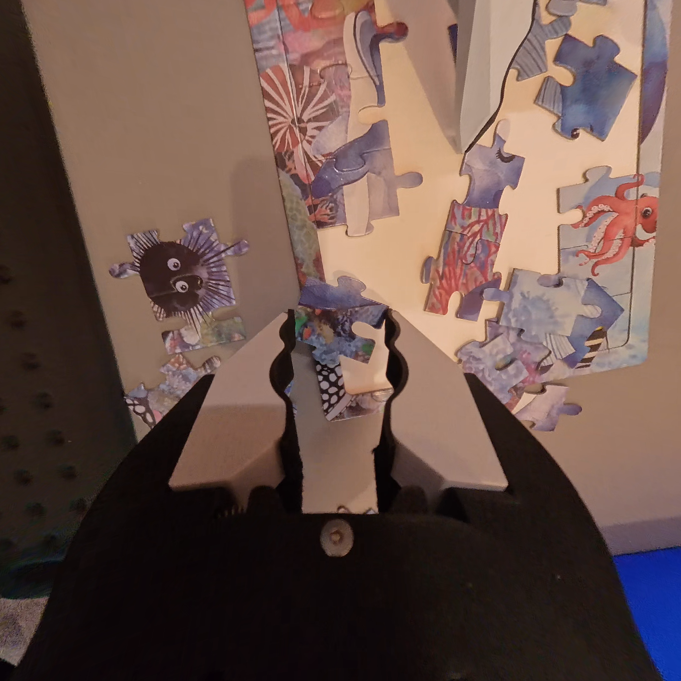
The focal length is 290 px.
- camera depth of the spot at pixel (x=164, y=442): 7.0 centimeters.
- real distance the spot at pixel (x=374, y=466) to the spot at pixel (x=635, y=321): 19.5 centimeters.
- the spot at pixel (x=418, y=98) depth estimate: 15.1 centimeters.
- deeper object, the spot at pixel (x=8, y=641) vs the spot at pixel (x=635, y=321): The spot at pixel (x=8, y=641).
